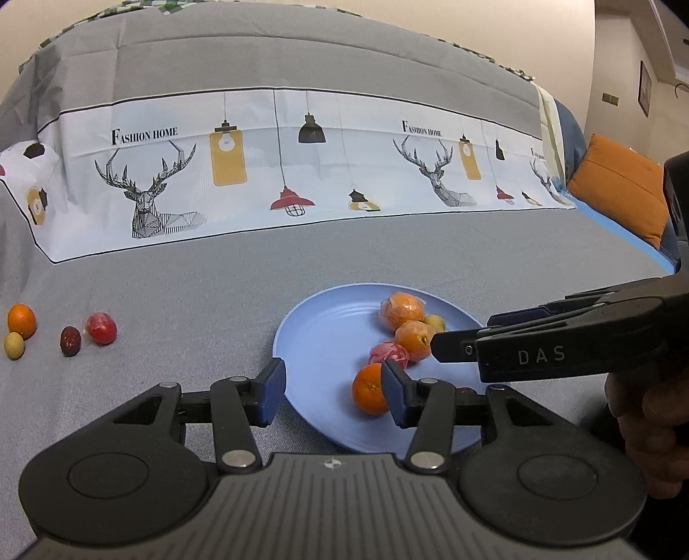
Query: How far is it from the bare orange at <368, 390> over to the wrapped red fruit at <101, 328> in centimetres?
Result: Around 24.4 centimetres, point to point.
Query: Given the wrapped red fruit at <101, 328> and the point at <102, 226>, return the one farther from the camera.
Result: My answer is the point at <102, 226>.
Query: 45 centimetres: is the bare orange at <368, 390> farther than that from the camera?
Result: no
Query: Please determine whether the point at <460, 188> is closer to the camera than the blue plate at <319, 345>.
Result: no
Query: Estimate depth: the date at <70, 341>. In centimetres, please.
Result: It's about 22.1 centimetres away.
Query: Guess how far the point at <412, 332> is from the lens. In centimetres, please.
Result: 25.9 centimetres or so.
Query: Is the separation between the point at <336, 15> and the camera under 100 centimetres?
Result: yes
